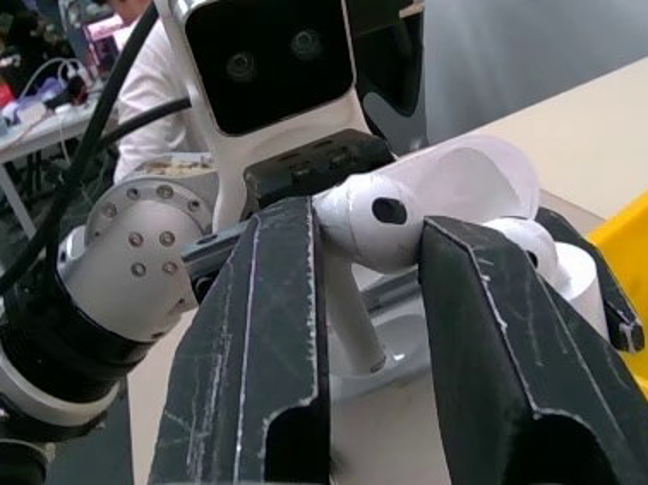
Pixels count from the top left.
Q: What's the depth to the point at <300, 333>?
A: The camera is 2.6 inches from the point at <300, 333>.
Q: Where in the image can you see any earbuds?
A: <372, 215>
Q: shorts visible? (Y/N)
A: N.
